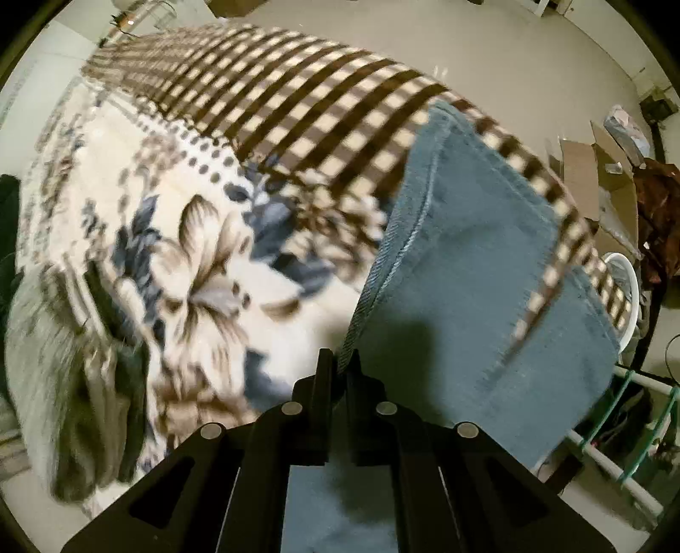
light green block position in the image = Not in the image
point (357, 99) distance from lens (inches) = 4.8
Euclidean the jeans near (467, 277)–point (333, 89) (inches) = 5.2
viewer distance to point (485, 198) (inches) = 4.3
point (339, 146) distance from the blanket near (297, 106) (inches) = 1.6
